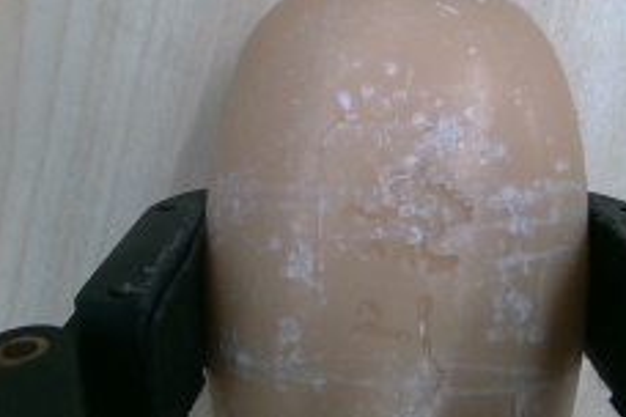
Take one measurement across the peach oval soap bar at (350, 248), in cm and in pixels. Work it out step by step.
Actual size: about 5.2 cm
Opposite edges: (210, 248), (586, 248)
Size in the image = 586 - 210 = 376 px
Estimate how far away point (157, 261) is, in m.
0.074
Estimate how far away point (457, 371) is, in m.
0.073
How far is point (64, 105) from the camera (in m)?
0.117
